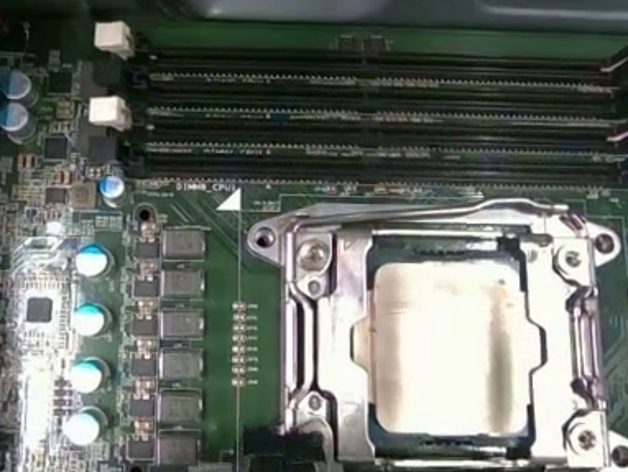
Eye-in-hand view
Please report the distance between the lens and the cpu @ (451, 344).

Approximately 6.8 in.

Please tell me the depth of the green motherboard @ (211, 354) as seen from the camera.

Approximately 6.8 in.

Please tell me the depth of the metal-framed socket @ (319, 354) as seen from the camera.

Approximately 6.7 in.

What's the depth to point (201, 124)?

Approximately 6.9 in.

